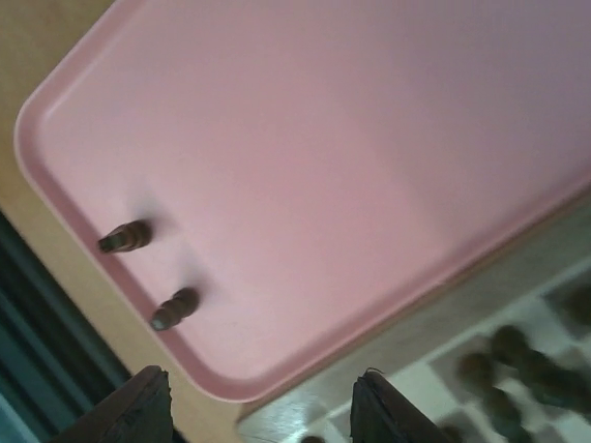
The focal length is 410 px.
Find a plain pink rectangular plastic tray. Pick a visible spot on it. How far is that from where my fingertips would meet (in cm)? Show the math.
Where the fingertips would meet: pixel (264, 391), depth: about 9.5 cm
Plain pink rectangular plastic tray: pixel (323, 155), depth: about 21.8 cm
Ahead = object depth - fingertip depth = 21.8 - 9.5 = 12.3 cm
Right of the fingertips: about 3.3 cm
Down from the fingertips: about -8.3 cm
Straight-line distance = sqrt(ahead^2 + right^2 + down^2) = sqrt(12.3^2 + 3.3^2 + (-8.3)^2) = 15.2 cm
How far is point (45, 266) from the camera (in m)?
0.27
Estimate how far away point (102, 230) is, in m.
0.25
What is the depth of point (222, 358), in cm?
25.1
